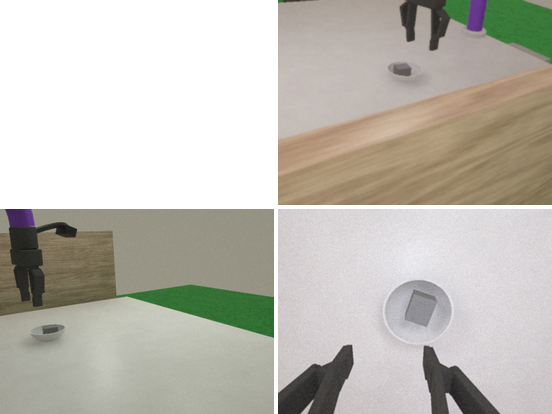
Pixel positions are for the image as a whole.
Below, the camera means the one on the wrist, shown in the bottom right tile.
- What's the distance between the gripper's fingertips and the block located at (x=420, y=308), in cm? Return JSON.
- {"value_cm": 7.7}
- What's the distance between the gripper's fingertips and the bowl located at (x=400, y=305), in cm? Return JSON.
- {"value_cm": 9.6}
